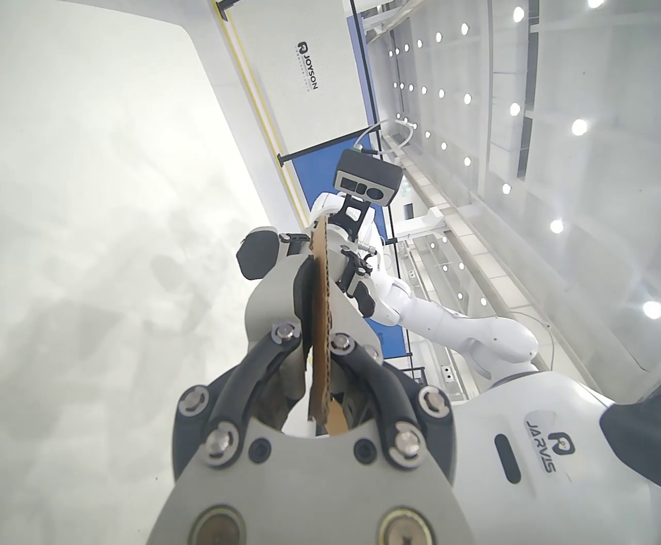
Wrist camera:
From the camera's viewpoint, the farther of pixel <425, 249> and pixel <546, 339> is pixel <425, 249>.
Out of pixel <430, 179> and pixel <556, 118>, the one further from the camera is pixel <430, 179>.
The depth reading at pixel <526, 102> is 3.5 metres.
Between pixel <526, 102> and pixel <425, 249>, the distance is 3.6 metres.
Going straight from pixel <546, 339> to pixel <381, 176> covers 5.9 metres.
